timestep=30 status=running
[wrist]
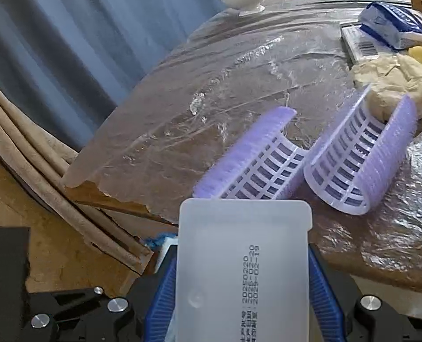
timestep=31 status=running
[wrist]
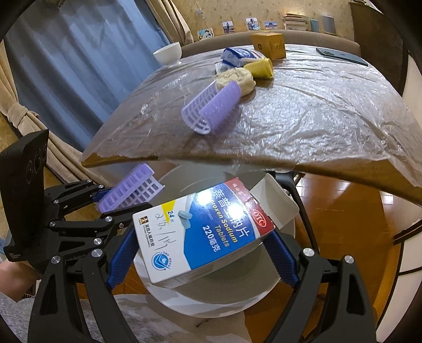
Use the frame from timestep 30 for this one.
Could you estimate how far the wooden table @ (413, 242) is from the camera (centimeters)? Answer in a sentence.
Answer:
Looking through the camera, the wooden table @ (413, 242) is about 9.8 centimeters away.
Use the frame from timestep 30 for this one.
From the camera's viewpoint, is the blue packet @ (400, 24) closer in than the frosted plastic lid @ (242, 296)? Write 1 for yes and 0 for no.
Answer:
0
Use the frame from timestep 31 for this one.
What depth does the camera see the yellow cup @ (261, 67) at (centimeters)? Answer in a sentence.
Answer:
The range from the camera to the yellow cup @ (261, 67) is 17.8 centimeters.
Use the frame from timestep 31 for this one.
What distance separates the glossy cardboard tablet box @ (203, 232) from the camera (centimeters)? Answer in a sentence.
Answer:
By my estimate, the glossy cardboard tablet box @ (203, 232) is 8.7 centimeters from the camera.
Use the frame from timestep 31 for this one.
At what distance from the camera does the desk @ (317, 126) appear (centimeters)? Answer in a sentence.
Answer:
From the lens, the desk @ (317, 126) is about 12.4 centimeters away.
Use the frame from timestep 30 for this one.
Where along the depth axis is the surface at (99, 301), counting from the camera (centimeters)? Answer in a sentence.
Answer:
The depth at the surface at (99, 301) is 16.9 centimeters.
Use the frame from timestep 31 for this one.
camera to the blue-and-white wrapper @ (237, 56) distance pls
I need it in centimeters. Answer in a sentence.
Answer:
The distance between the lens and the blue-and-white wrapper @ (237, 56) is 19.8 centimeters.
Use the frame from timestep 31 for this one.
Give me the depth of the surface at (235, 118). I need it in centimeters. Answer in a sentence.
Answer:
Measured from the camera, the surface at (235, 118) is 16.8 centimeters away.
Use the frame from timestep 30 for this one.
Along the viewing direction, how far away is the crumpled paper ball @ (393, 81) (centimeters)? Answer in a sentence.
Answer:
The distance from the camera to the crumpled paper ball @ (393, 81) is 13.2 centimeters.
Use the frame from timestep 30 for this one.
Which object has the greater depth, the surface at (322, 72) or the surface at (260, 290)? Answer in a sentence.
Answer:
Between the surface at (322, 72) and the surface at (260, 290), the greater distance from the camera belongs to the surface at (322, 72).
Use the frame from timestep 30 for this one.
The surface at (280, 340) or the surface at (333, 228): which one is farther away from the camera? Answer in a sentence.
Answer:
Between the surface at (280, 340) and the surface at (333, 228), the more distant from the lens is the surface at (333, 228).
